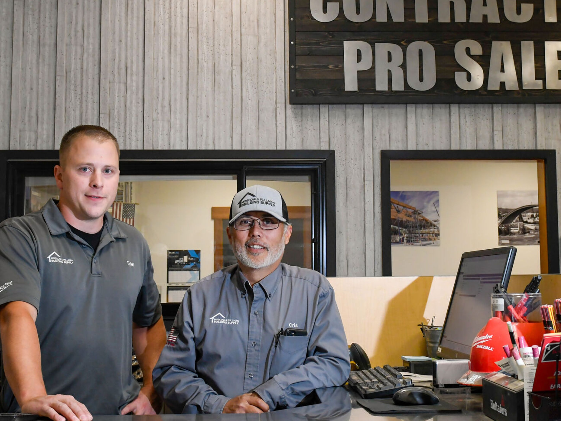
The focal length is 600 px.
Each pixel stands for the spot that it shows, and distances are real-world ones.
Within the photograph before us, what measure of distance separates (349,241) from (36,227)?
231cm

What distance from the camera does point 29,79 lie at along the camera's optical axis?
3.84m

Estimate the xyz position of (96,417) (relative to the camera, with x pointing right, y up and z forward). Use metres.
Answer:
(-0.40, -0.45, 1.35)

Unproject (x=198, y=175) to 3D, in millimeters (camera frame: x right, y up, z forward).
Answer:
(-535, 226, 3959)

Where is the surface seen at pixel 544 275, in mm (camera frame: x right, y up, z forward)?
(816, -201, 1838)

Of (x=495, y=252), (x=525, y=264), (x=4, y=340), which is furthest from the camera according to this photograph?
(x=525, y=264)

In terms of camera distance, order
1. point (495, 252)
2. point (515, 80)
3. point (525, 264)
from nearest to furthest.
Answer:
1. point (495, 252)
2. point (515, 80)
3. point (525, 264)

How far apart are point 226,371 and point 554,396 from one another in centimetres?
94

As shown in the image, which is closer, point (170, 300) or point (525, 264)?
point (170, 300)

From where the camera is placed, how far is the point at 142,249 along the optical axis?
1.99m

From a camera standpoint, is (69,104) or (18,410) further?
(69,104)

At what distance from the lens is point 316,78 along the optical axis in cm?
380

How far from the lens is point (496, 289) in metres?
1.74

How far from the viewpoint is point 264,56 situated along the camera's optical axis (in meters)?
3.84

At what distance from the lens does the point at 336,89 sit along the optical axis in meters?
3.79

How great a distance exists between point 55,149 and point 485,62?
2.77m

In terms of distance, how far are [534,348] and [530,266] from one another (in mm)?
5618

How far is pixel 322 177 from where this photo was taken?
12.5 feet

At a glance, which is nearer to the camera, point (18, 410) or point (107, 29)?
point (18, 410)

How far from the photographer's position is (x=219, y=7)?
387 cm

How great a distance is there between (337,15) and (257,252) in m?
2.38

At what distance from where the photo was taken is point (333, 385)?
1801mm

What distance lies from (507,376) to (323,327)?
0.65 metres
